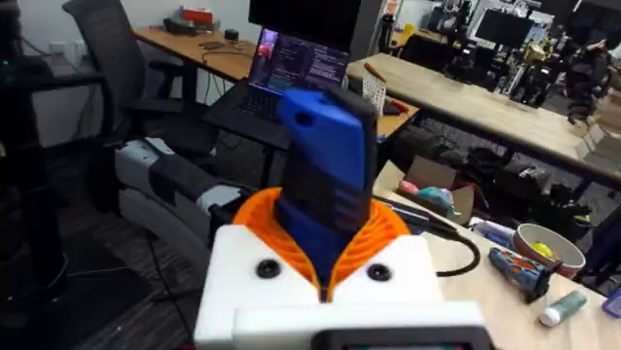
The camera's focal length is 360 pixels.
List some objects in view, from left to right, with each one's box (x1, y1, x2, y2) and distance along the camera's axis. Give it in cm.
- black office chair: [62, 0, 218, 159], 140.9 cm
- laptop: [233, 28, 349, 122], 113.7 cm
- cardboard box: [374, 157, 474, 225], 115.7 cm
- black office chair: [400, 35, 452, 73], 349.7 cm
- black monitor: [475, 10, 534, 48], 400.5 cm
- white bowl: [513, 224, 586, 278], 83.2 cm
- green white tube: [539, 291, 587, 327], 63.9 cm
- cardboard box: [575, 139, 619, 171], 182.0 cm

